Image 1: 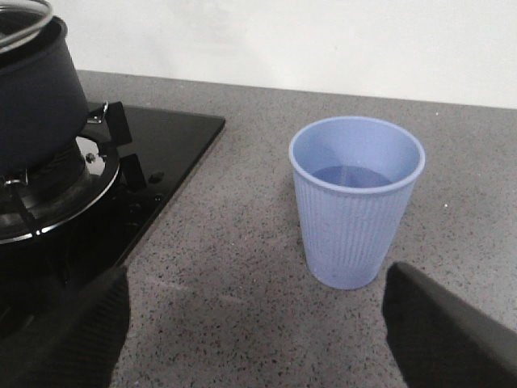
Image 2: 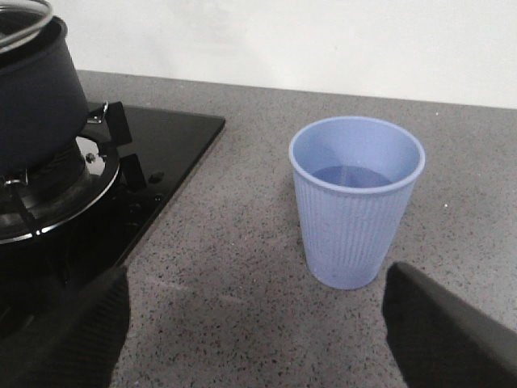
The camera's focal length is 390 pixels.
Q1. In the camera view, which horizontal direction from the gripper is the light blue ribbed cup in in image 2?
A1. right

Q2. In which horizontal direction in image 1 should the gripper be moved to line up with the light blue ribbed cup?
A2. right

